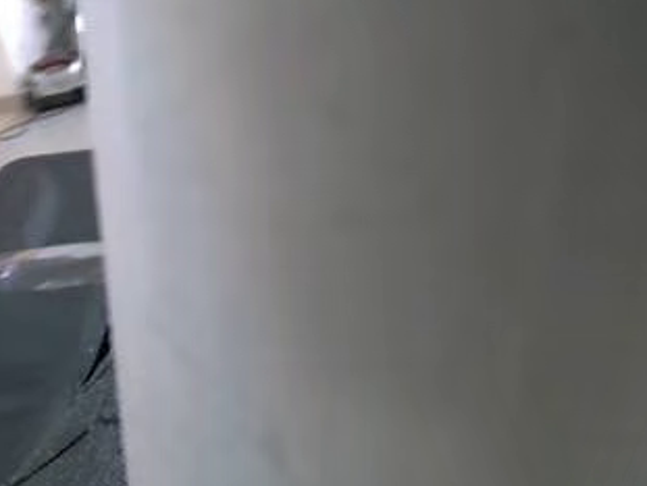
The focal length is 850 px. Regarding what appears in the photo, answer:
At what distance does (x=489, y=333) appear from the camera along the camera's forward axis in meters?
0.049

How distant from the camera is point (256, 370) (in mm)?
52

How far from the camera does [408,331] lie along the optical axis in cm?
4.9

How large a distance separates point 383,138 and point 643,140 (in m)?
0.013

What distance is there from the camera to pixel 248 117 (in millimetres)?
46

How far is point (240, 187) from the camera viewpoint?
0.158ft

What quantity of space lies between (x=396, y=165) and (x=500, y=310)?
0.034ft

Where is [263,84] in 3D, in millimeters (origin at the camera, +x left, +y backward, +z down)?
(3, -46, -9)

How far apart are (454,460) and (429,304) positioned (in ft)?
0.035

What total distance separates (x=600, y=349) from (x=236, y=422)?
2.3cm

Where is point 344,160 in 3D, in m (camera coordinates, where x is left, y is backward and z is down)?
(-0.001, -0.046, -0.005)

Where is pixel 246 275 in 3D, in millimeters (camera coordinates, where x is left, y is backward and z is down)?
(5, -50, 2)

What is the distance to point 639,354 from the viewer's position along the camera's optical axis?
4.9cm

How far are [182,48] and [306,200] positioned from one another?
0.43 inches

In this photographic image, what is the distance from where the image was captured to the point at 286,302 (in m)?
0.050

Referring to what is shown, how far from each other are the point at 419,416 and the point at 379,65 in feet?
0.070

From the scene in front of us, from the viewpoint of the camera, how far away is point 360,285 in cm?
4.9

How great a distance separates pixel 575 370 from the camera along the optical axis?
1.96 inches
